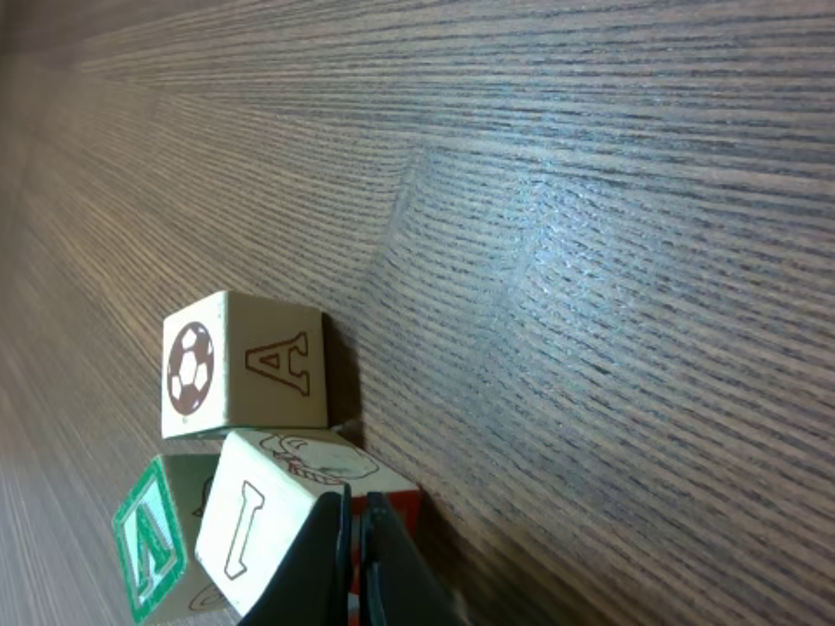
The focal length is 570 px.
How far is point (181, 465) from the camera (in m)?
0.133
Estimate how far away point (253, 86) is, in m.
0.190
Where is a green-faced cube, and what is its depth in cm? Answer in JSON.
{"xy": [173, 592], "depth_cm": 12.3}
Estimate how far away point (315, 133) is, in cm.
16.1
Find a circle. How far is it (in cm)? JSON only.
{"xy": [192, 348], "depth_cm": 12.9}
